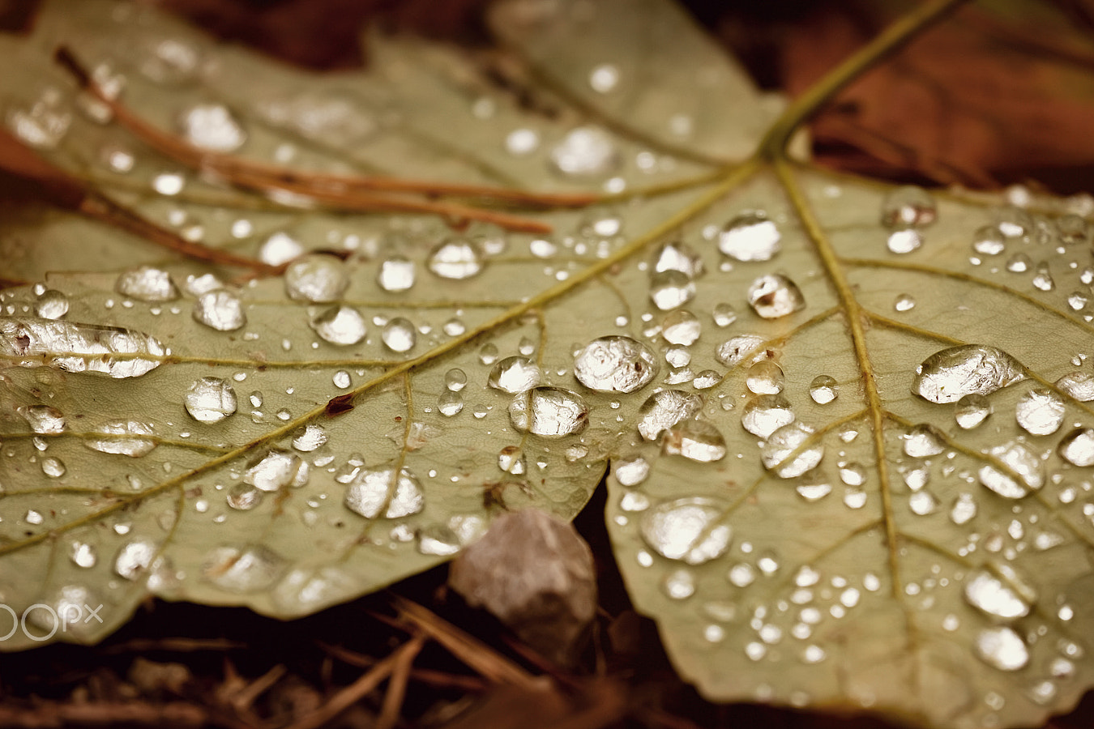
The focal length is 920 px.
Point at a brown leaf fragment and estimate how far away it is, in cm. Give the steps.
Position in the image: (532, 580)
Edges: (487, 532), (582, 633)
Size in the image = √((582 − 487)² + (633 − 532)²) = 139 px
Physical size ≈ 1.1 cm
Distance from the camera = focal length × physical size ÷ size in the image = 920 × 1.1 ÷ 139 = 7.3 cm
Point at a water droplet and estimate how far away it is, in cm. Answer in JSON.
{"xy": [965, 373], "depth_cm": 8.0}
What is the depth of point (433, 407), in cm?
8.3
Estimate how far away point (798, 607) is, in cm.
6.9
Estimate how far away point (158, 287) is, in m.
0.090
